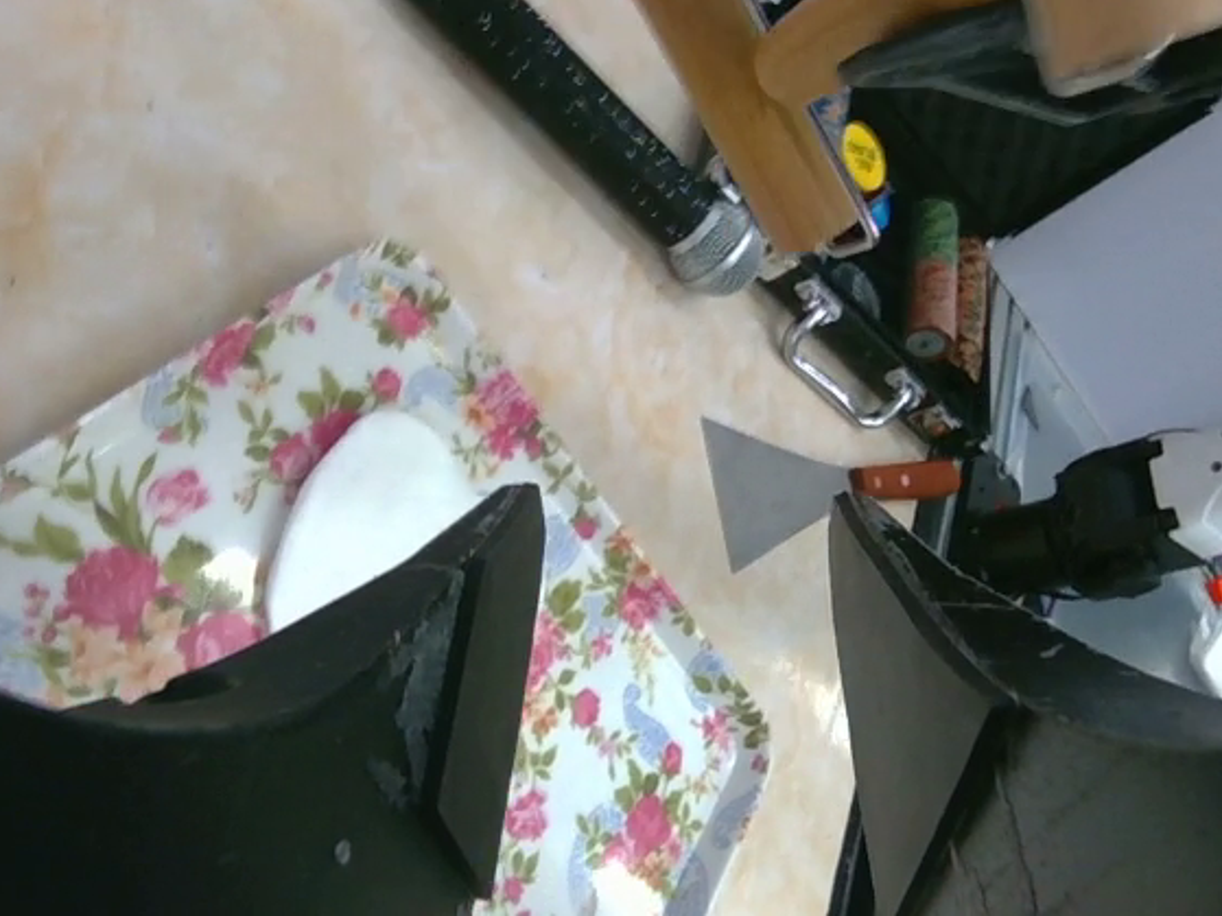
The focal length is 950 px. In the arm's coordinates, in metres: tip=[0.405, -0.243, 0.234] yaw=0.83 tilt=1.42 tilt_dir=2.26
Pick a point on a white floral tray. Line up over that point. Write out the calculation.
White floral tray: pixel (73, 582)
Going straight down, the gripper lands at: (200, 699)
Gap right in the image: about -0.043 m
Gap up in the image: about 0.027 m
Image right, in the arm's axes = (cos(yaw), sin(yaw)) = (cos(0.83), sin(0.83)) = (0.675, 0.738)
Image up, in the arm's axes = (-sin(yaw), cos(yaw)) = (-0.738, 0.675)
Move = gap right * image right + gap up * image up = -0.043 * (0.675, 0.738) + 0.027 * (-0.738, 0.675) = (-0.049, -0.014) m
New position = tip + move = (0.405, -0.243) + (-0.049, -0.014) = (0.356, -0.257) m
Length of the move = sqrt((-0.049)^2 + (-0.014)^2) = 0.051 m
Already lined up (within 0.02 m)? 0.051 >= 0.02, so no
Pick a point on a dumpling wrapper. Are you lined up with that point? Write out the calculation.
Dumpling wrapper: pixel (388, 490)
Going straight down, the gripper lands at: (200, 699)
Gap right in the image: about 0.045 m
Gap up in the image: about 0.079 m
Image right, in the arm's axes = (cos(yaw), sin(yaw)) = (cos(0.83), sin(0.83)) = (0.675, 0.738)
Image up, in the arm's axes = (-sin(yaw), cos(yaw)) = (-0.738, 0.675)
Move = gap right * image right + gap up * image up = 0.045 * (0.675, 0.738) + 0.079 * (-0.738, 0.675) = (-0.028, 0.087) m
New position = tip + move = (0.405, -0.243) + (-0.028, 0.087) = (0.377, -0.156) m
Length of the move = sqrt((-0.028)^2 + 0.087^2) = 0.091 m
Lined up (within 0.02 m)? 0.091 >= 0.02, so no
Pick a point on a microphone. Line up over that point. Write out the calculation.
Microphone: pixel (705, 228)
Going straight down, the gripper lands at: (200, 699)
Gap right in the image: about 0.185 m
Gap up in the image: about 0.260 m
Image right, in the arm's axes = (cos(yaw), sin(yaw)) = (cos(0.83), sin(0.83)) = (0.675, 0.738)
Image up, in the arm's axes = (-sin(yaw), cos(yaw)) = (-0.738, 0.675)
Move = gap right * image right + gap up * image up = 0.185 * (0.675, 0.738) + 0.260 * (-0.738, 0.675) = (-0.067, 0.312) m
New position = tip + move = (0.405, -0.243) + (-0.067, 0.312) = (0.338, 0.069) m
Length of the move = sqrt((-0.067)^2 + 0.312^2) = 0.319 m
Already lined up (within 0.02 m)? 0.319 >= 0.02, so no
